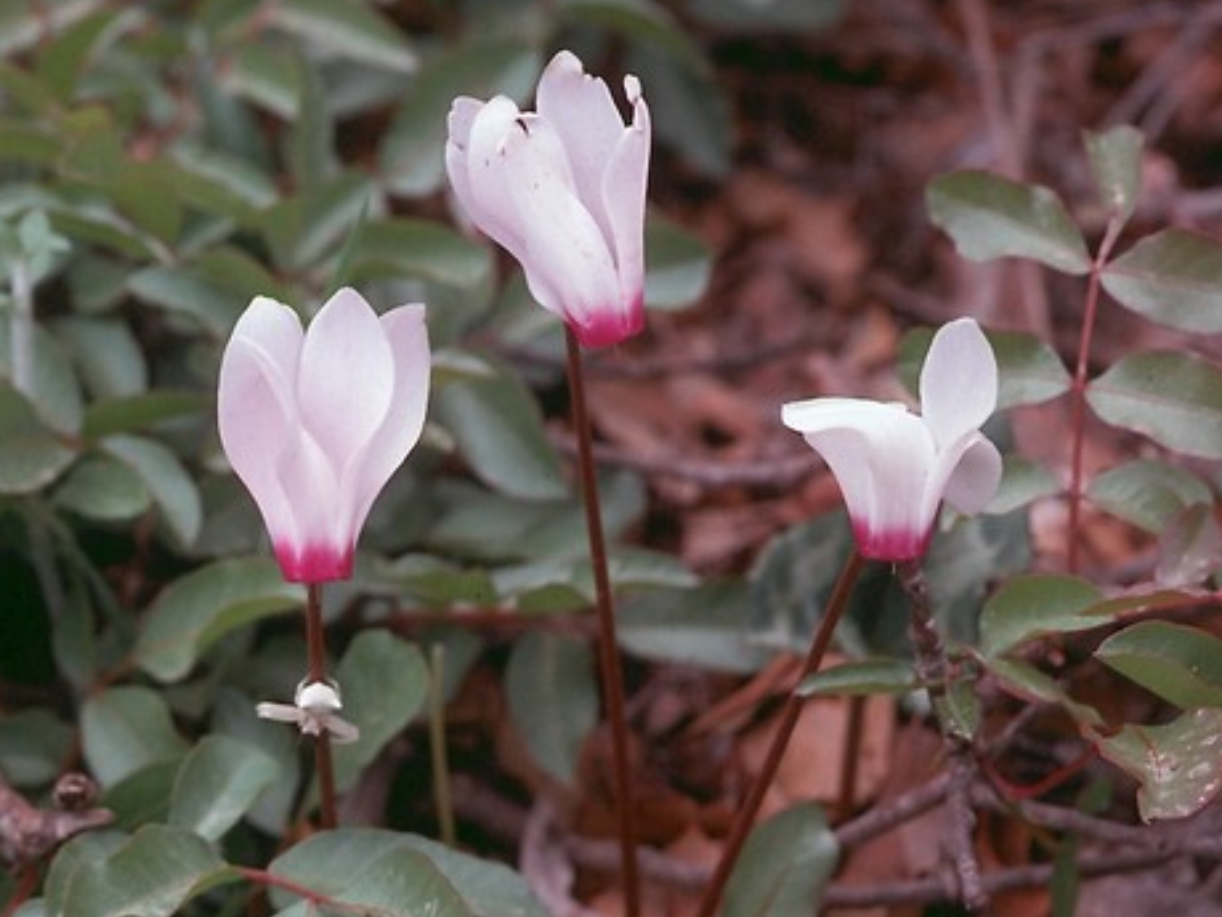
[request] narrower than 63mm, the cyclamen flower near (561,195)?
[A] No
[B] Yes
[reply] B
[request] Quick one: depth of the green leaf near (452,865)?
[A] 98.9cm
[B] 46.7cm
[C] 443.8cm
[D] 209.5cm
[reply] B
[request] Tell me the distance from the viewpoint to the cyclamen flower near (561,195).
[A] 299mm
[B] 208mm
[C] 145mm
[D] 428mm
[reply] D
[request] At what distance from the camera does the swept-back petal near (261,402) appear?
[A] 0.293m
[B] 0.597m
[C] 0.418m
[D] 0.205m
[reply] C
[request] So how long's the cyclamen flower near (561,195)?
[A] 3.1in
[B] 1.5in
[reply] B
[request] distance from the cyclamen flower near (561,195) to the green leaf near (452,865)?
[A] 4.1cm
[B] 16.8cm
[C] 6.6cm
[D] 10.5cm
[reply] D
